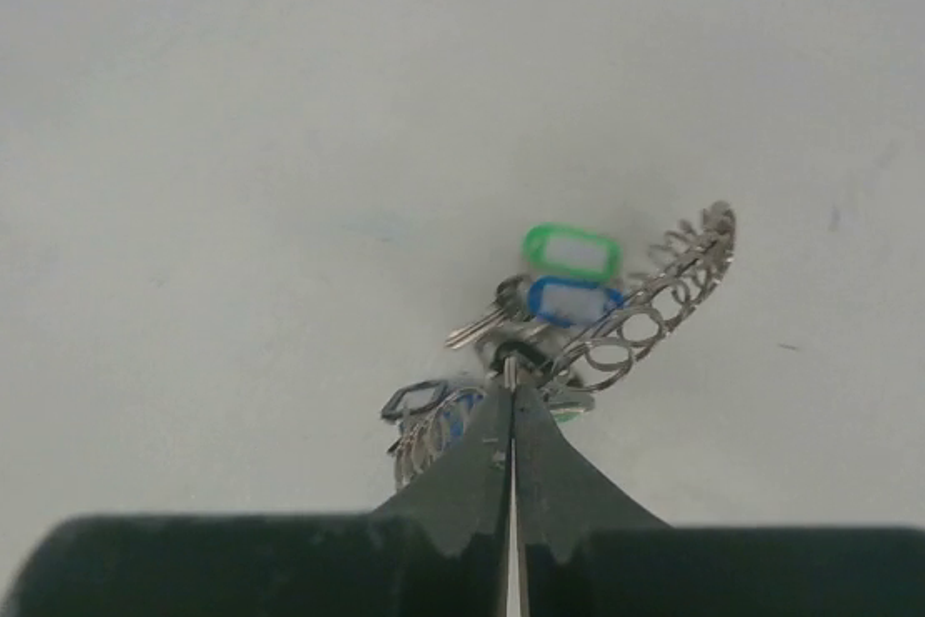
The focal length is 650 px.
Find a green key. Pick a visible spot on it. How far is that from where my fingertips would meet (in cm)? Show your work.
Where the fingertips would meet: pixel (512, 400), depth ≈ 14.9 cm
Green key: pixel (562, 249), depth ≈ 32.7 cm
Ahead = object depth − fingertip depth = 32.7 − 14.9 = 17.8 cm
Right of the fingertips ≈ 2.3 cm
Down from the fingertips ≈ -5.5 cm
Straight-line distance = √(ahead² + right² + down²) = √(17.8² + 2.3² + (-5.5)²) = 18.8 cm
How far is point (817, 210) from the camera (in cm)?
32.9
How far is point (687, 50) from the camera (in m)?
0.338
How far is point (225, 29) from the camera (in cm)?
34.0
